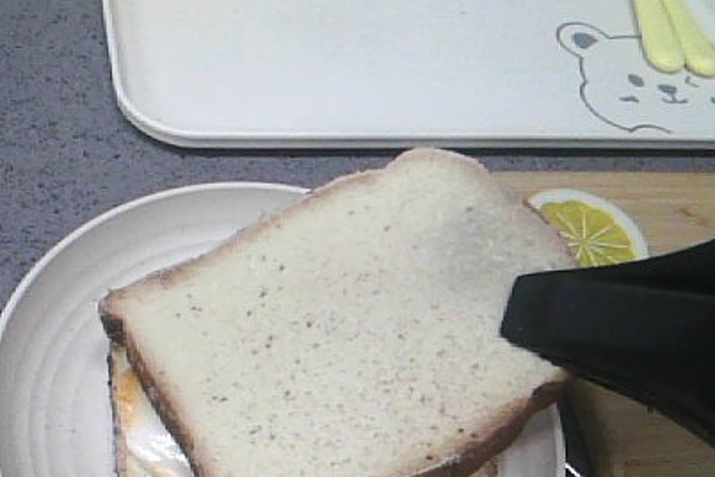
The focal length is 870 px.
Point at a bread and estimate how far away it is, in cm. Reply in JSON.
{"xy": [329, 371], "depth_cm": 27.3}
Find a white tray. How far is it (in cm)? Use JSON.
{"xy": [226, 59], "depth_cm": 43.5}
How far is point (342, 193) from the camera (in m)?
0.303
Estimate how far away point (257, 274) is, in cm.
29.0
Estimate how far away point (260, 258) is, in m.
0.294
